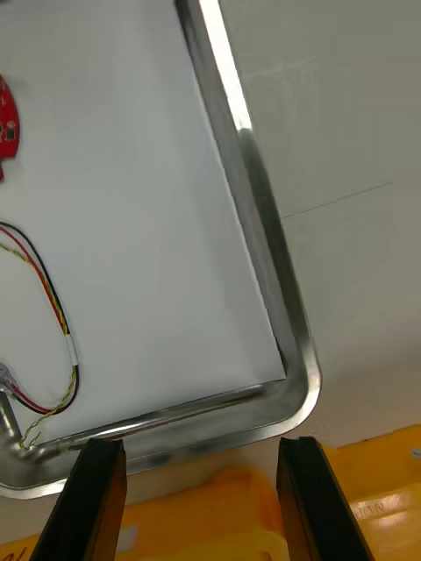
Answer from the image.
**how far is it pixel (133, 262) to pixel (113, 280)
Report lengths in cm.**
roughly 2.0 cm

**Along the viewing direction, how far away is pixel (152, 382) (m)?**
Looks like 0.261 m.

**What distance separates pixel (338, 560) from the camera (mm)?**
Around 66 mm.

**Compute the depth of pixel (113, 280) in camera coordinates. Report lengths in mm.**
Approximately 248 mm.

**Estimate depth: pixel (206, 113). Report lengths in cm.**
Roughly 22.8 cm from the viewpoint.

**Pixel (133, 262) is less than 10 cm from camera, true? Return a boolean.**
False

